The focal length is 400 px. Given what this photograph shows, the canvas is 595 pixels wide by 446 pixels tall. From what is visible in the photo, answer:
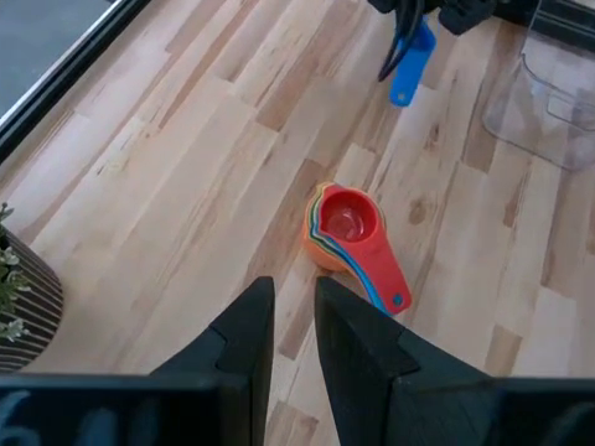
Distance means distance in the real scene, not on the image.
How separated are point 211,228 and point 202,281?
0.06m

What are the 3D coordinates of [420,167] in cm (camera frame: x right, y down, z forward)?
(15.7, -7.1, 53.3)

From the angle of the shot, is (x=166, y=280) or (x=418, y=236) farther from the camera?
(x=418, y=236)

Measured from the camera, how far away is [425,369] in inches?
2.45

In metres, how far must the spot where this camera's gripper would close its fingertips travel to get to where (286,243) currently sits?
0.35

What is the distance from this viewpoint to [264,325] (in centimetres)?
7.6

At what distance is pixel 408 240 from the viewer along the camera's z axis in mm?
486

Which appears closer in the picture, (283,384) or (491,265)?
(283,384)

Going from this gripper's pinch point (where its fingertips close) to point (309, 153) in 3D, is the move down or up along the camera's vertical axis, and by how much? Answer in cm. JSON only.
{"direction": "up", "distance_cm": 10.9}

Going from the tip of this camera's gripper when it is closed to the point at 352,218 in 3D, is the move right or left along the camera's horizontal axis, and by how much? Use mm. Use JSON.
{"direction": "right", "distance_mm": 57}

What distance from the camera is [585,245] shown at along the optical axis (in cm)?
52.1

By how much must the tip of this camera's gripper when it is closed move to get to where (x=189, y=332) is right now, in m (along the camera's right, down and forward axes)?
(-0.112, 0.093, 0.294)

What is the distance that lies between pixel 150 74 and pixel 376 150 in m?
0.32

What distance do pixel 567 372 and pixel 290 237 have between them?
0.33m

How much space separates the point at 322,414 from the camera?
393 millimetres

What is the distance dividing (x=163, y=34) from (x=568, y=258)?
611mm

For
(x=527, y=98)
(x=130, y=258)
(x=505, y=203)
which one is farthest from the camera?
(x=527, y=98)

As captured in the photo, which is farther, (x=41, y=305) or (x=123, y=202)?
(x=123, y=202)

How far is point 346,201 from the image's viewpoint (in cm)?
42.8

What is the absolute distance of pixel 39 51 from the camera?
5.128 ft

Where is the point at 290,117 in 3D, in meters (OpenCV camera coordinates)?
(-0.010, -0.141, 0.537)

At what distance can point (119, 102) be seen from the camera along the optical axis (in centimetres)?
50.7

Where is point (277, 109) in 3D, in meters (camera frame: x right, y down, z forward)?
(-0.028, -0.152, 0.540)

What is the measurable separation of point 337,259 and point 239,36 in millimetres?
381

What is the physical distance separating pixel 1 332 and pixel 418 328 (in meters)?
0.38

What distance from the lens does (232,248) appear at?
1.472ft

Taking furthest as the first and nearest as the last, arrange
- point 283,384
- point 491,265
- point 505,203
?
point 505,203 > point 491,265 > point 283,384
